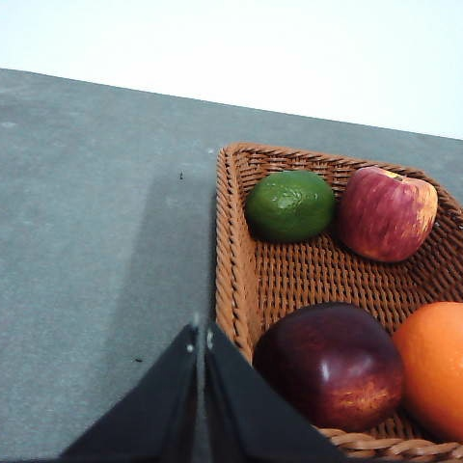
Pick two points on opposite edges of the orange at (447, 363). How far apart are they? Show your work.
Real size ≈ 6.9 cm
Opposite edges: (447, 302), (447, 437)
Size in the image = 437 - 302 = 135 px
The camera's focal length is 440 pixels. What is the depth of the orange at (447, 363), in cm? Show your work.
Distance from the camera = focal length × real size / size in the image = 440 × 6.9 / 135 = 22.5 cm
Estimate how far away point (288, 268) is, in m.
0.339
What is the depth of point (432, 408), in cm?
21.1
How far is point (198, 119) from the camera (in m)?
0.639
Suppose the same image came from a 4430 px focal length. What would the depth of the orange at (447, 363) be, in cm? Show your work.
Distance from the camera = focal length × real size / size in the image = 4430 × 6.9 / 135 = 226.4 cm
